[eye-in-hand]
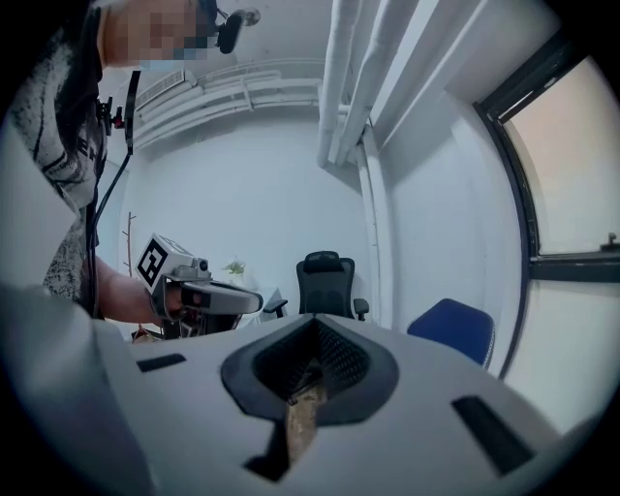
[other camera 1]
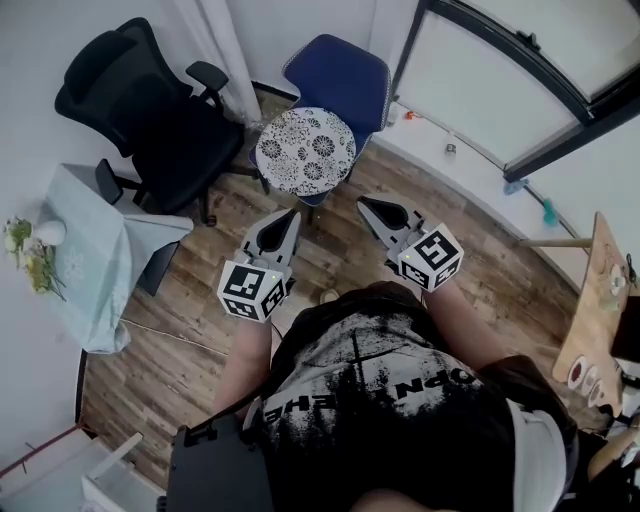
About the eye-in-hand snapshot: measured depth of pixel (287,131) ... 1.46m
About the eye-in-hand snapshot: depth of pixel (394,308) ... 1.13m
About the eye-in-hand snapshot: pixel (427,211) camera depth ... 0.72m
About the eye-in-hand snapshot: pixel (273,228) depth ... 1.42m
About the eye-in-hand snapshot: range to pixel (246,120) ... 1.46m
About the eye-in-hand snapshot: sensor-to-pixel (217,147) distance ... 1.44m
